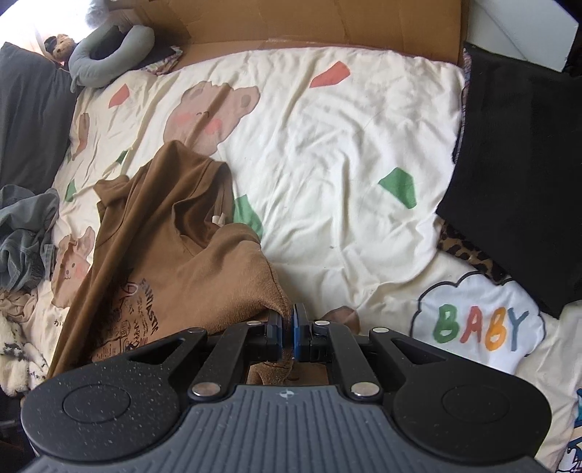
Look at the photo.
Compute the depth of the brown T-shirt @ (160, 255) in camera coordinates. Use centimeters. Format: JSON
=> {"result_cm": 32}
Is the point at (479, 100) or is the point at (148, 143) the farther one from the camera? Format: JSON
=> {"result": "point at (148, 143)"}
For this image, determine the depth of the point at (243, 391). Use centimeters. Format: JSON
=> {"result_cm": 6}
How far is the cream bear-print duvet @ (327, 164) from where the picture was taken? Use centimeters. Format: JSON
=> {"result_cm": 34}
